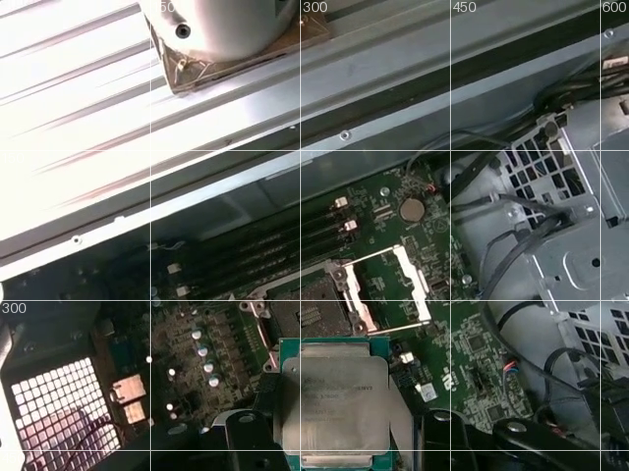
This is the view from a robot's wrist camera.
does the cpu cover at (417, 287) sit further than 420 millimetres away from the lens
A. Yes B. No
B. No
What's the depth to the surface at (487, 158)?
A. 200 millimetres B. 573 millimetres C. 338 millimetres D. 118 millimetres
C. 338 millimetres
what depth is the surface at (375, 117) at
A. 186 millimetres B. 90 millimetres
A. 186 millimetres
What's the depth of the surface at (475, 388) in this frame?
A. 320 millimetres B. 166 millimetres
A. 320 millimetres
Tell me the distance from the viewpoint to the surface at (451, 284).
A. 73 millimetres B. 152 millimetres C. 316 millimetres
C. 316 millimetres
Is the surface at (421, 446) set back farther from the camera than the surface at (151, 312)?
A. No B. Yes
A. No
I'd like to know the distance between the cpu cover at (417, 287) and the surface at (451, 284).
28 millimetres.
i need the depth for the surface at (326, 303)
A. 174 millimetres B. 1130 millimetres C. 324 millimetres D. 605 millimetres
C. 324 millimetres
